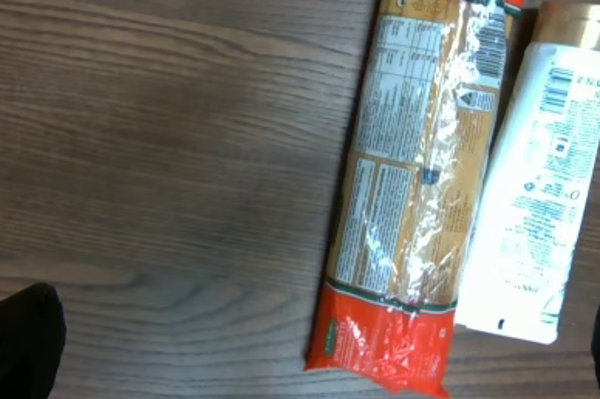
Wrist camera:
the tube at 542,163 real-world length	8 inches
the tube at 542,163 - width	2 inches
